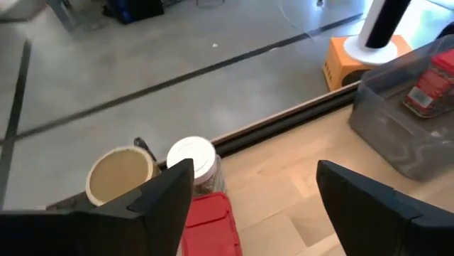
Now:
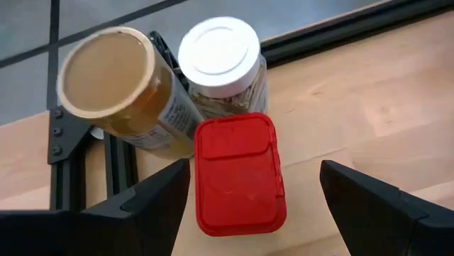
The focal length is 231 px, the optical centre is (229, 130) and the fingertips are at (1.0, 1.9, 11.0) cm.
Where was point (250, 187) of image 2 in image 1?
[216, 242]
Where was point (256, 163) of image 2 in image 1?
[219, 225]
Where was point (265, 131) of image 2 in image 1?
[223, 203]
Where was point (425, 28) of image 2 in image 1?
[320, 123]
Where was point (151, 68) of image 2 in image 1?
[151, 170]
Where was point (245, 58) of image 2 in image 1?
[207, 161]
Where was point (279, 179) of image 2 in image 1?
[236, 234]
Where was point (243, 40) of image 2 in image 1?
[205, 150]
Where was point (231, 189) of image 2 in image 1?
[205, 245]
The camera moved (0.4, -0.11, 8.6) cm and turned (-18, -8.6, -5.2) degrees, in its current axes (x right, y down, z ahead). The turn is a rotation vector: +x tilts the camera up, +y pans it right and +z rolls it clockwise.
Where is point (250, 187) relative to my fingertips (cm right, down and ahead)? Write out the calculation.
Same point in image 1: (216, 242)
Lens distortion: small
Without the rotation = (216, 242) rotated by (18, 8.6, 5.2) degrees = (245, 162)
Parallax in y = 162 - 187 = -25 px
Pixels from centre = 162 - 130 = 32 px
Depth = (focal length × move down - pixels from centre × move ahead) / parallax = (231 × (-0.11) - 32 × 8.6) / (-25) = (-25.41 - 275.2) / (-25) = -300.61 / (-25) = 12.0 cm
Right of the camera = (x - centre x) × depth / focal length = (250 - 229) × 12.0 / 231 = 1.1 cm
Down from the camera = (y - centre y) × depth / focal length = (187 - 130) × 12.0 / 231 = 3.0 cm
From the fingertips = (right, down, depth) - fingertips = (1.1, 3.0, 12.0) - (1.0, 1.9, 11.0) = (0.1, 1.1, 1.0) cm
Is that point where the fingertips would close? maybe
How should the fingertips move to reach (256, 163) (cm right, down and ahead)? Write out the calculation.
Same point in image 1: (219, 225)
Lens distortion: small
Without the rotation = (219, 225) rotated by (18, 8.6, 5.2) degrees = (249, 148)
Parallax in y = 148 - 163 = -15 px
Pixels from centre = 148 - 130 = 18 px
Depth = (focal length × move down - pixels from centre × move ahead) / parallax = (231 × (-0.11) - 18 × 8.6) / (-15) = (-25.41 - 154.8) / (-15) = -180.21 / (-15) = 12.0 cm
Right of the camera = (x - centre x) × depth / focal length = (256 - 229) × 12.0 / 231 = 1.4 cm
Down from the camera = (y - centre y) × depth / focal length = (163 - 130) × 12.0 / 231 = 1.7 cm
From the fingertips = (right, down, depth) - fingertips = (1.4, 1.7, 12.0) - (1.0, 1.9, 11.0) = (0.4, -0.2, 1.0) cm
Is that point where the fingertips would close? maybe
